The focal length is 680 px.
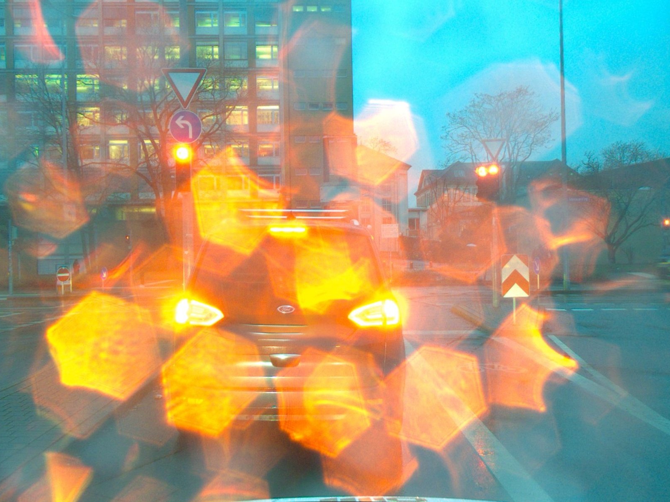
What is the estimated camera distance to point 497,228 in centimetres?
1251

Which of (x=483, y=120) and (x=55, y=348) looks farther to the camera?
(x=55, y=348)

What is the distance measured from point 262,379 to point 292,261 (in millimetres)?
799

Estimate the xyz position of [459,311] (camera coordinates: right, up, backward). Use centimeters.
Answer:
(232, -107, -1260)

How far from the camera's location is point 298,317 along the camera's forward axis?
470 centimetres

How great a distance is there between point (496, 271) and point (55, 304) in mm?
21474

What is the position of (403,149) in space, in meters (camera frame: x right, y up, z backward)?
(1.59, 2.24, -15.72)

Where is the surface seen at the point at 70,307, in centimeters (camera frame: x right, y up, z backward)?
(-1113, -227, -2859)

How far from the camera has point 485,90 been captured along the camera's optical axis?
15355 mm

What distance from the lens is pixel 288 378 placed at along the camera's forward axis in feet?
15.2

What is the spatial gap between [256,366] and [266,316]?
0.33 m

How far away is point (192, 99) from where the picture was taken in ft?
41.1

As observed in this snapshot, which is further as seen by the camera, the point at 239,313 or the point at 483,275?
the point at 483,275

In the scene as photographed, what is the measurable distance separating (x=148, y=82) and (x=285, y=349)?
9.00 m

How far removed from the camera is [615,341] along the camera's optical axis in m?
11.9

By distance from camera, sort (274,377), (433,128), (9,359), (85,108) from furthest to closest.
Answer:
1. (9,359)
2. (433,128)
3. (85,108)
4. (274,377)

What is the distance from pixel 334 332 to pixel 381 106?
1158 centimetres

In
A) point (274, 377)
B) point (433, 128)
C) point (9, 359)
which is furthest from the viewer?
point (9, 359)

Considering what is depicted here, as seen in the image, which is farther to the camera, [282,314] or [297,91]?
[297,91]

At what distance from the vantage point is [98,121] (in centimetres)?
1207

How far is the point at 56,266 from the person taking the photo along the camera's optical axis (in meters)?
28.3

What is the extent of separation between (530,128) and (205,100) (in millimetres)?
7338

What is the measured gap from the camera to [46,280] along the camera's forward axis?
92.3 ft
